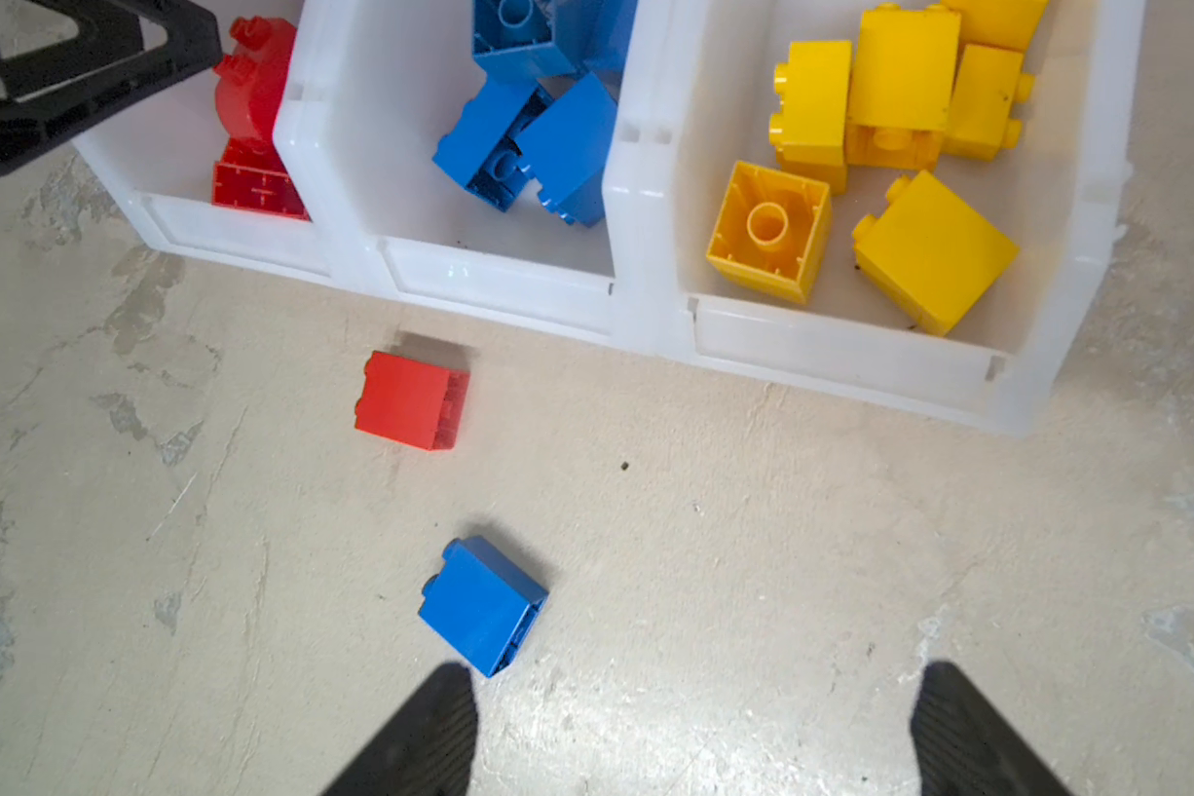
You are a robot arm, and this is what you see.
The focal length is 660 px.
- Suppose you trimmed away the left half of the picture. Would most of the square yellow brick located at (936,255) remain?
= yes
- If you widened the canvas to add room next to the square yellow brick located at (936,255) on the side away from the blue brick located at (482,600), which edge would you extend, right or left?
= right
